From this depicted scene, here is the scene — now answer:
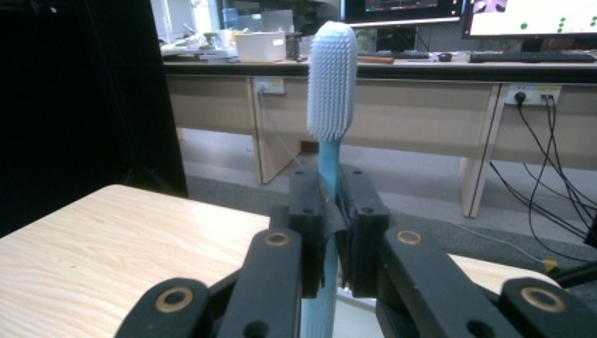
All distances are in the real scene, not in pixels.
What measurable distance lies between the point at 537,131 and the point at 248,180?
1519 mm

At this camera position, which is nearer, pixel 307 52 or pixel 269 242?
pixel 269 242

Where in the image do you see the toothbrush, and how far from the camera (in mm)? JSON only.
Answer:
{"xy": [328, 141], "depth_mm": 91}

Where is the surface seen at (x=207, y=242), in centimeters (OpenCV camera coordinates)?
(-13.7, 11.1, 46.6)

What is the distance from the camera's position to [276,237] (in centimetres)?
7.2

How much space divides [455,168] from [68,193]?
2143 mm

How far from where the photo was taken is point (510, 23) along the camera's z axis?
1364 millimetres

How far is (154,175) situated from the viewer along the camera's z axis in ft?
4.964

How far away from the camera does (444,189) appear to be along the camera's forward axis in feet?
5.847

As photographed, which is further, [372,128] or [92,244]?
[372,128]

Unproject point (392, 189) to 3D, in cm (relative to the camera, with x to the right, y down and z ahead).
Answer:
(56.3, 11.5, 181.5)

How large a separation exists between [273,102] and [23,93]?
1046mm

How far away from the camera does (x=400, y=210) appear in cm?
162.3

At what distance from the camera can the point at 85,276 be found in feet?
1.352

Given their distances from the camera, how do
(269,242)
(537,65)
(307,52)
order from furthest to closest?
1. (307,52)
2. (537,65)
3. (269,242)

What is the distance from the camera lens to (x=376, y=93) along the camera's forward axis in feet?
4.711

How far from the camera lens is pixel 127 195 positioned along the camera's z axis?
61.4cm

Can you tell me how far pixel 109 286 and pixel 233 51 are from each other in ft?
5.332
